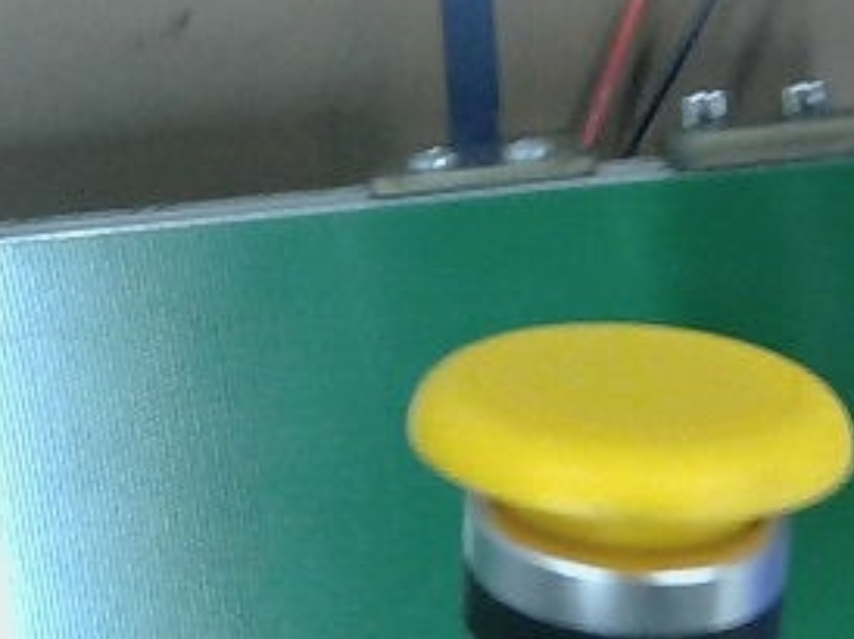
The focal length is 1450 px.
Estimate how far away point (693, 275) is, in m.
0.213
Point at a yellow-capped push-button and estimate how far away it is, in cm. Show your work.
Position in the image: (631, 447)
Edge pixels: (416, 447), (852, 447)
Span in pixels = 852 - 416 = 436 px
Actual span ≈ 4.3 cm
Depth = focal length × actual span / span in pixels = 1450 × 4.3 / 436 = 14.3 cm
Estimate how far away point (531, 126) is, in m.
0.281
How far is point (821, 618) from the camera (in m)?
0.222
